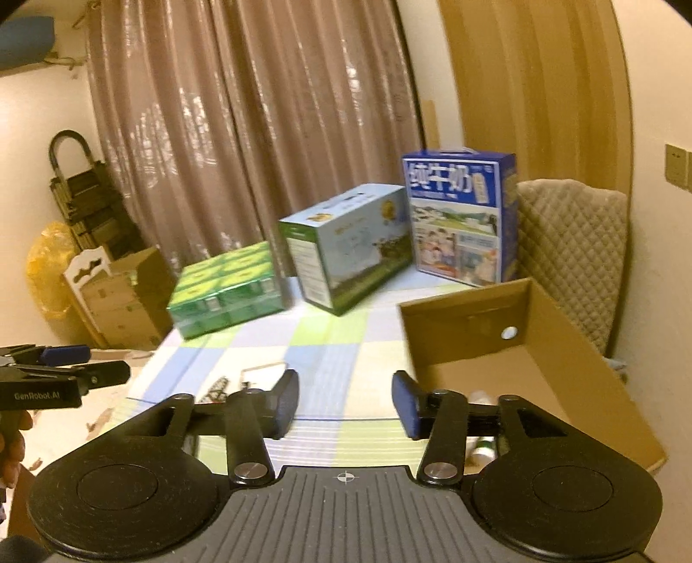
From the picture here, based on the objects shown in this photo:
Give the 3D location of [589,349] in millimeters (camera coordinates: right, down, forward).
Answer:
(282, 56, 293)

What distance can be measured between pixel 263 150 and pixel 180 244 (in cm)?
81.9

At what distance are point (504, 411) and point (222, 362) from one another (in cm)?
62.8

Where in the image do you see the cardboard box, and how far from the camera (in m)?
(562, 347), 0.361 m

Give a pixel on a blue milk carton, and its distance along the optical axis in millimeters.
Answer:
[462,219], 608 millimeters

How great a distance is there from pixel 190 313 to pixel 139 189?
1.542m

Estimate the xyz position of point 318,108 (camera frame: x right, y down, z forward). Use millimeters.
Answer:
(-122, -893, 1321)

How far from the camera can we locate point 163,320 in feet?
4.287

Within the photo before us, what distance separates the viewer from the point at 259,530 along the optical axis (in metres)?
0.042

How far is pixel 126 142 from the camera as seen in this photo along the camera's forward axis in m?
1.492

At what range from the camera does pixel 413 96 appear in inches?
48.08

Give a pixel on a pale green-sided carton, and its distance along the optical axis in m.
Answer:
(346,247), 0.644 m

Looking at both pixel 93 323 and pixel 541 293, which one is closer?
pixel 541 293

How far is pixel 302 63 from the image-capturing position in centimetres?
121.9

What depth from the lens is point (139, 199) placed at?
5.581 ft

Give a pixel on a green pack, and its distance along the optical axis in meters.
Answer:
(227, 295), 0.688 meters

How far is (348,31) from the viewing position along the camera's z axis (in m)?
1.091

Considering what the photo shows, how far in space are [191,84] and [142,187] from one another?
724 mm

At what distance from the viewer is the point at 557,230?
2.084ft

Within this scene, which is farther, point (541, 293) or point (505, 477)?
point (541, 293)

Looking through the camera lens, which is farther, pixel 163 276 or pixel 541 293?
pixel 163 276

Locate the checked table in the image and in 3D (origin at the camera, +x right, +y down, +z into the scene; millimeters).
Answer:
[327,347], at (-32, 89, 607)
